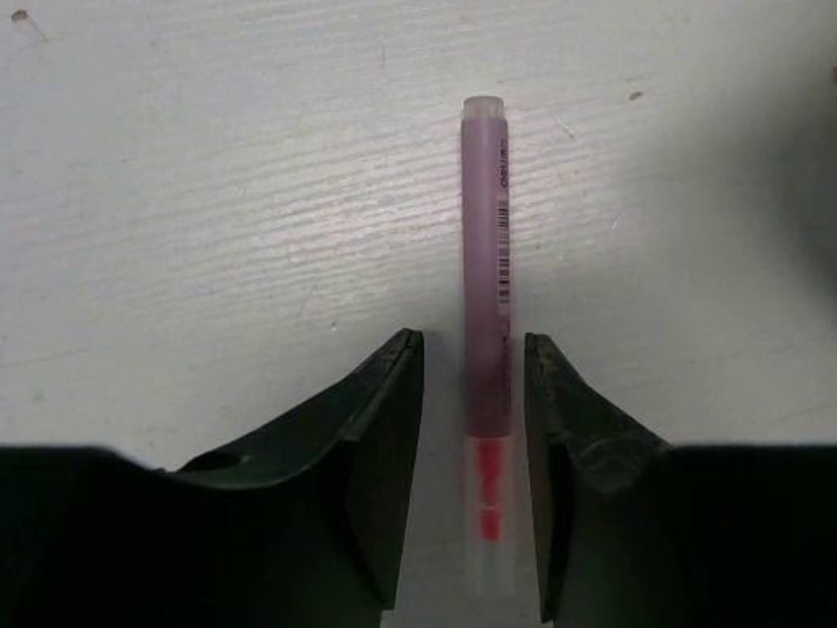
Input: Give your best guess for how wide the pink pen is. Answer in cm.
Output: 1.1 centimetres
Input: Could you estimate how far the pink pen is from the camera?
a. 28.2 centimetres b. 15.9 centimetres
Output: b
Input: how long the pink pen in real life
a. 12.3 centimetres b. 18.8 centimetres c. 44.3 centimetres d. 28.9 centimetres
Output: a
